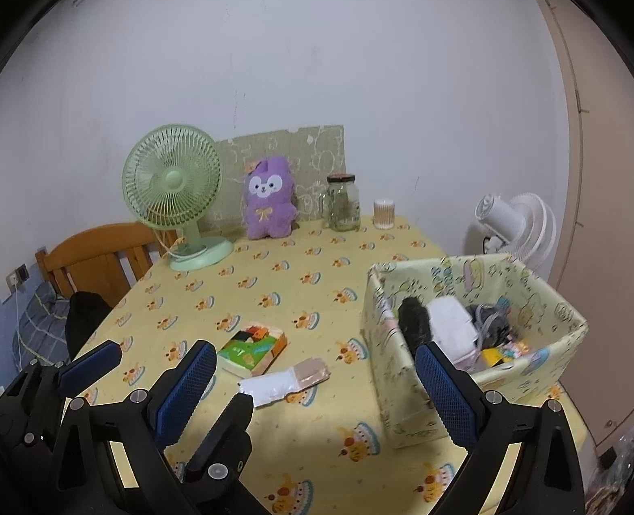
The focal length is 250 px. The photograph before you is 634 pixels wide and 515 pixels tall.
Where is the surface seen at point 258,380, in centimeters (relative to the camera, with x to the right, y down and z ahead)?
(-5.8, 12.1, 22.1)

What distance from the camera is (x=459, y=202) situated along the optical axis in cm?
73.9

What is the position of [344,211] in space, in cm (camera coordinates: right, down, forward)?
(7.0, -11.6, 62.0)

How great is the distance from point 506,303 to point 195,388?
32.9 cm

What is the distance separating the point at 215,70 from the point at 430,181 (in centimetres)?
73.6

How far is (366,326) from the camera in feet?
0.85

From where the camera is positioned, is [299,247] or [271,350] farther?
[299,247]

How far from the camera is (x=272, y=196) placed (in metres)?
0.61

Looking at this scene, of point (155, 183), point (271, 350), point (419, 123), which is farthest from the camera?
point (419, 123)

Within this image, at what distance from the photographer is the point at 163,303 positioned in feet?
1.32

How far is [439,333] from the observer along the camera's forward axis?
207 millimetres

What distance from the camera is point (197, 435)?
0.585 ft

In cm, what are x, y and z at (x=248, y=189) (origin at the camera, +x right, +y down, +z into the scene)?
(-18.1, -18.1, 63.3)

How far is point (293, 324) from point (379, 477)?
0.742ft

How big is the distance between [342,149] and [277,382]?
2.063 ft

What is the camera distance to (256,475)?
0.14 metres

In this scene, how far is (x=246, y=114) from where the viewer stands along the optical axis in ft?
1.98

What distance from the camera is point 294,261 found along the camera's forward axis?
506mm

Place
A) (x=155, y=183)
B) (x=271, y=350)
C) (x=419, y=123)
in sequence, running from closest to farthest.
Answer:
(x=271, y=350), (x=155, y=183), (x=419, y=123)

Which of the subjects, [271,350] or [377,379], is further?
[271,350]

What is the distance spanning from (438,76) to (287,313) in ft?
2.63

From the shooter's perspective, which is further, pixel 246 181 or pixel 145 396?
pixel 246 181

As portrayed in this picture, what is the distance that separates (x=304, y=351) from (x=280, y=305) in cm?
10.5
